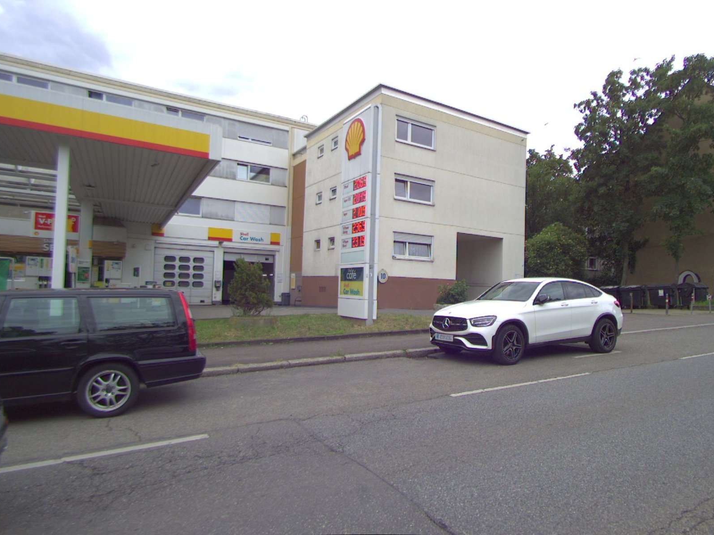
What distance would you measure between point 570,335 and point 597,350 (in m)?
0.69

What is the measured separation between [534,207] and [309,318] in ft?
109

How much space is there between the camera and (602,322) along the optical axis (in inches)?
365

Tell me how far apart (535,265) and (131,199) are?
27.1m

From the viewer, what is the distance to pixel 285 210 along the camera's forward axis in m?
31.9

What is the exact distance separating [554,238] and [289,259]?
65.7 ft

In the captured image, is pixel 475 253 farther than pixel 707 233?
No

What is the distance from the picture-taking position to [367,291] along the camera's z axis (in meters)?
12.1

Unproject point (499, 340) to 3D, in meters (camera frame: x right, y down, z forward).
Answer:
(2.63, 1.30, 7.97)

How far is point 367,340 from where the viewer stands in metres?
10.2

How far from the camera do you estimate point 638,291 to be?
84.6ft

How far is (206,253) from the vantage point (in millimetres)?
29386

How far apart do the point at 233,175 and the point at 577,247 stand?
2541cm

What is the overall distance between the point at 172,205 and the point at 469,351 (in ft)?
51.8

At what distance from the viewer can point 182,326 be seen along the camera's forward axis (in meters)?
5.53

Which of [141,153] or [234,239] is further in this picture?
[234,239]

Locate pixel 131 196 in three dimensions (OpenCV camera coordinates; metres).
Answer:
(-9.63, -2.91, 19.27)

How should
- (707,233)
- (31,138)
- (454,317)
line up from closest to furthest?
(454,317) → (31,138) → (707,233)

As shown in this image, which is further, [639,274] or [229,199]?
[639,274]

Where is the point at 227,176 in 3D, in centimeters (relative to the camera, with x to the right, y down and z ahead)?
(-870, -590, 3002)

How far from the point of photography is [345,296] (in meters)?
12.9

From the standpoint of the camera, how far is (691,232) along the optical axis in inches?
1156

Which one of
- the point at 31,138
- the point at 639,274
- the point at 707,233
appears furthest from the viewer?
the point at 639,274
